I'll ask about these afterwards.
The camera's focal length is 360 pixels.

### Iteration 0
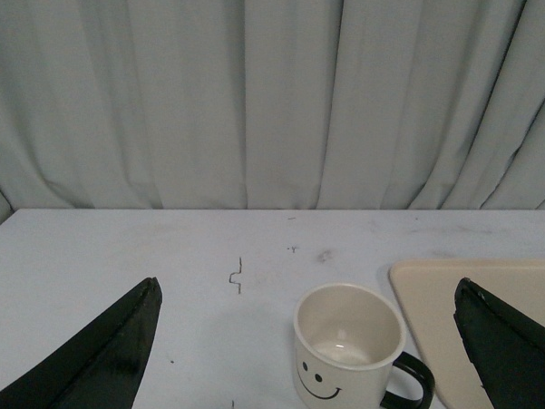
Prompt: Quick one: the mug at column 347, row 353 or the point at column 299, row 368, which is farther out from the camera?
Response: The mug at column 347, row 353


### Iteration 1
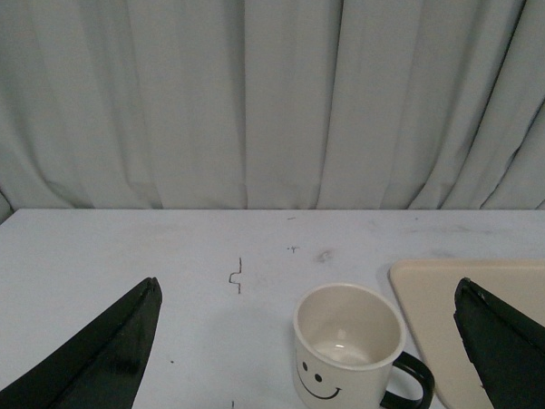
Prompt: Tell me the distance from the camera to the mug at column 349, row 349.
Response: 38.8 cm

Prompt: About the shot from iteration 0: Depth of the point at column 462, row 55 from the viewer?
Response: 47.8 cm

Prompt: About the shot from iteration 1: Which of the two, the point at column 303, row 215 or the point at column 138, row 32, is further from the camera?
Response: The point at column 303, row 215

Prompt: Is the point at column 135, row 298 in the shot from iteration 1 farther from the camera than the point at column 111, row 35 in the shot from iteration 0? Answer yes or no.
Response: No

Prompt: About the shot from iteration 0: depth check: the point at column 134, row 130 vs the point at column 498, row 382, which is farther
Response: The point at column 134, row 130

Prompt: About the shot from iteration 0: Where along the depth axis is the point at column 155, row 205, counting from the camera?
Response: 61.2 cm

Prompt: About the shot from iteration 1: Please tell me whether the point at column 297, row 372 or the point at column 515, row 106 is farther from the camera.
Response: The point at column 515, row 106

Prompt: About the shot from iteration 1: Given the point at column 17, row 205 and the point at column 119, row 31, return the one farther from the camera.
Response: The point at column 17, row 205

